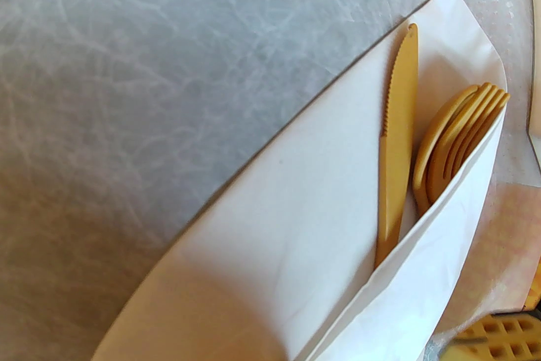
Direction check: does moving the tan knife at <397, 140> to the folded paper napkin at <266, 249> mean going left or right in the image?
left
If the gripper has to get closer to the tan knife at <397, 140>, which way should it move vertically in the image, down or up?
up
in the picture, is the folded paper napkin at <266, 249> down or up relative to the tan knife at <397, 140>?
down
